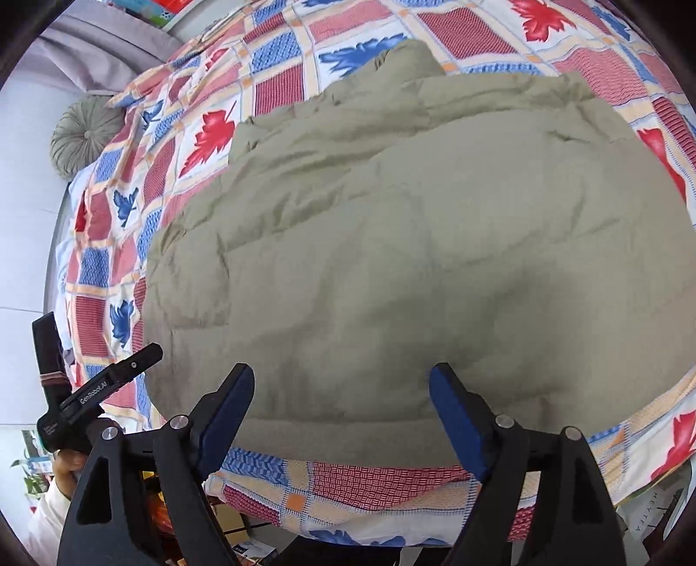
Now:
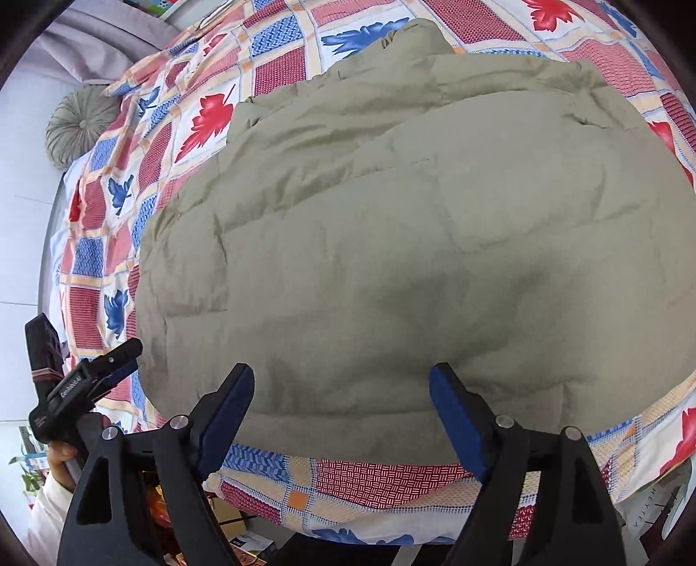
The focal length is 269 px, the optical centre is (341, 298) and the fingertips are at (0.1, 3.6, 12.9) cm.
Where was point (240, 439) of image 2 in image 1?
[242, 444]
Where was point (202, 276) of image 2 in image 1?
[206, 292]
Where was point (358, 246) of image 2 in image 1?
[348, 266]
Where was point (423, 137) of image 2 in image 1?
[409, 162]
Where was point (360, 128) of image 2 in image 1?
[352, 153]
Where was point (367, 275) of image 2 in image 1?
[356, 293]
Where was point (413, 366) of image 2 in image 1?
[397, 376]
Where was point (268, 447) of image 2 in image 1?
[268, 451]
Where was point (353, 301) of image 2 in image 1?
[343, 316]
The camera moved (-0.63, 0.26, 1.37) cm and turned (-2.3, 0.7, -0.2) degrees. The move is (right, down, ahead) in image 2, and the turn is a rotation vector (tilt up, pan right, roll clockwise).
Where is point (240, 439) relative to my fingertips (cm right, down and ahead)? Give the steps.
In image 1: (242, 444)
Lens distortion: too large to triangulate
Depth by eye ≈ 17.5 cm
Right of the camera ≈ -7.7 cm
Down from the camera ≈ 10.8 cm
From the fingertips = (right, down, depth) − fingertips = (-7.7, 10.8, 17.5) − (0.1, 3.6, 12.9) = (-7.8, 7.2, 4.6) cm
Would the fingertips close on that exact spot? no
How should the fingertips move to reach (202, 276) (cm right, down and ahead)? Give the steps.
In image 1: (206, 292)
Lens distortion: too large to triangulate
Depth by eye ≈ 18.1 cm
Right of the camera ≈ -10.4 cm
Down from the camera ≈ -1.6 cm
From the fingertips = (right, down, depth) − fingertips = (-10.4, -1.6, 18.1) − (0.1, 3.6, 12.9) = (-10.5, -5.2, 5.2) cm
Would the fingertips close on that exact spot? no
